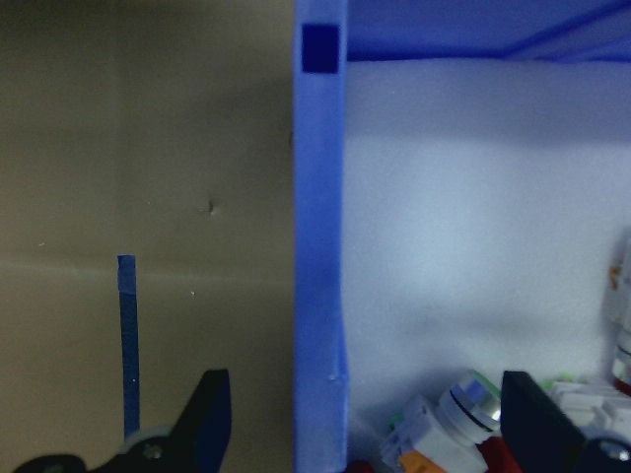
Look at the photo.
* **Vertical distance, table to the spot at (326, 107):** 12.0 centimetres
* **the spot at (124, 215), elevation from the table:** 0.0 centimetres
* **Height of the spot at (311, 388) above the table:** 12.2 centimetres
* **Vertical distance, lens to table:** 23.7 centimetres
